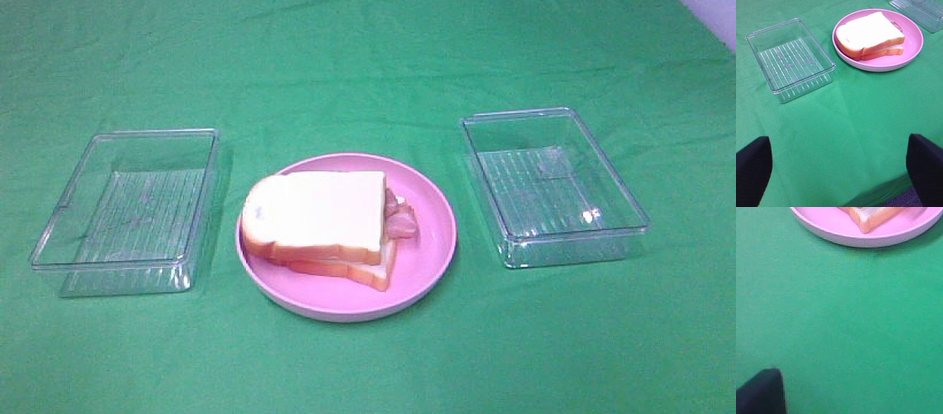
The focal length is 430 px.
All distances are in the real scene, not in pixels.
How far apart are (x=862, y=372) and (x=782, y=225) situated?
0.706 feet

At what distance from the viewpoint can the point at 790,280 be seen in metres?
0.46

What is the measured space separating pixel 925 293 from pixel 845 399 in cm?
13.6

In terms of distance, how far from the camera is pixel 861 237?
455 millimetres

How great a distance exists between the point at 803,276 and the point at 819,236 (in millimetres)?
59

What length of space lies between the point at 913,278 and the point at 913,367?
10.5 centimetres

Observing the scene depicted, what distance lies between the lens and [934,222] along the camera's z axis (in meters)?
0.47

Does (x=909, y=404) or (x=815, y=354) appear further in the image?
(x=815, y=354)

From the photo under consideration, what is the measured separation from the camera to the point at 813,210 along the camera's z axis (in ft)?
1.69

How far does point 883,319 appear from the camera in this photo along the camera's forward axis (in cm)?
42.1

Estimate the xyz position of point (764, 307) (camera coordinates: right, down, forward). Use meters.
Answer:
(-0.073, -0.004, 0.445)

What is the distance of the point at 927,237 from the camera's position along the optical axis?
48.0 cm

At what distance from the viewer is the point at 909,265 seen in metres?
0.46

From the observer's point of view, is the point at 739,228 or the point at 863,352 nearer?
the point at 863,352

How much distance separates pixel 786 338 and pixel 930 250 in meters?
0.18

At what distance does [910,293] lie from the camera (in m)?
0.44

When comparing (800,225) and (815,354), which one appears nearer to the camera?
(815,354)

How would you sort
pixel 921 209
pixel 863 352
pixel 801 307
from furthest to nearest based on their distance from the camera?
pixel 921 209 > pixel 801 307 > pixel 863 352

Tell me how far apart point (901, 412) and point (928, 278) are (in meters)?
0.15

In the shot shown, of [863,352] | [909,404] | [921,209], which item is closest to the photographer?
[909,404]

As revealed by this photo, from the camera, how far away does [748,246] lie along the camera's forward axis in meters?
0.50

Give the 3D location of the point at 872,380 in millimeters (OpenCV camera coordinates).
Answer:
(29, 62, 385)

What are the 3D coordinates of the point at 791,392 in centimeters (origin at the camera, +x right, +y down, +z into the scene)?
(-4.0, 7.0, 38.8)
